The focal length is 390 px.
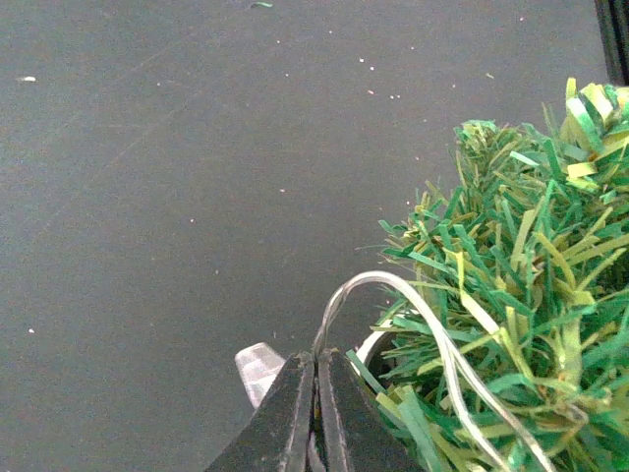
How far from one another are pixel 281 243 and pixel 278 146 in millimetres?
91

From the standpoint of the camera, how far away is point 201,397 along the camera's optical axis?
26.1 centimetres

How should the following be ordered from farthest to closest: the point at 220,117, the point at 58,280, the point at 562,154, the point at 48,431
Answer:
the point at 220,117
the point at 58,280
the point at 48,431
the point at 562,154

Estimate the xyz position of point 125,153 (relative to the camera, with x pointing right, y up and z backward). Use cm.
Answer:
(-16.0, 7.1, -32.3)

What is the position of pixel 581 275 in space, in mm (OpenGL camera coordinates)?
(69, -10, -100)

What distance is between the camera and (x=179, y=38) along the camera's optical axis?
1.225ft

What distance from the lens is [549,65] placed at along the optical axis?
0.404 metres

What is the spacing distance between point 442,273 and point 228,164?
0.247 m

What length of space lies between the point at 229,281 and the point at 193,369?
0.217 ft

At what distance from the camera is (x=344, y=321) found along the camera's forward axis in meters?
0.288

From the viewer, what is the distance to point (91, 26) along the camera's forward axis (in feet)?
1.213

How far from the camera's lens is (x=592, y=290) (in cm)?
10.0

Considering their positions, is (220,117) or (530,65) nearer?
(220,117)

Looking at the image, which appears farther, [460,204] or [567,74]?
[567,74]

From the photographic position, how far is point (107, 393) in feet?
0.842

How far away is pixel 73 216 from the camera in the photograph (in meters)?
0.299

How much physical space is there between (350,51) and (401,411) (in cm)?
36.5

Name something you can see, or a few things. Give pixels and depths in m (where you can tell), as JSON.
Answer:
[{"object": "thin silvery wire", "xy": [364, 278]}, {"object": "tree", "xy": [521, 285], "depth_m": 0.103}]
